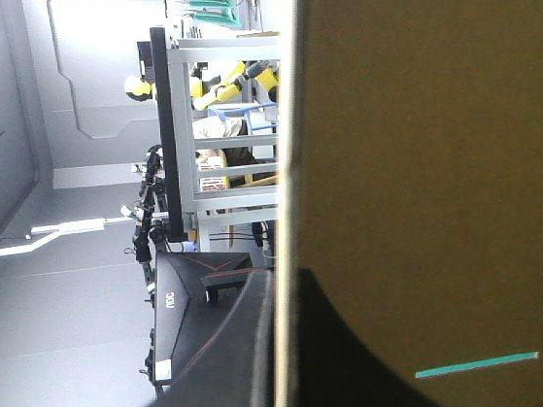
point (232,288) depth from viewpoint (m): 1.56
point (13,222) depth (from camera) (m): 4.55
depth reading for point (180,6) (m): 3.16
